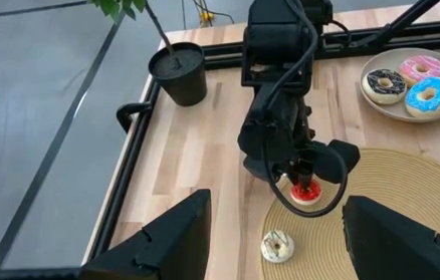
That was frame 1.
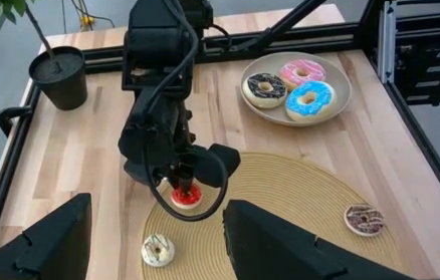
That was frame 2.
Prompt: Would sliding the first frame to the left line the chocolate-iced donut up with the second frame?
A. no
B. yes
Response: B

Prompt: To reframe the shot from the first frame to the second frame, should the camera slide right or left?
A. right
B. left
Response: A

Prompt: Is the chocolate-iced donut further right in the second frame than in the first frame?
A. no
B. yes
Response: A

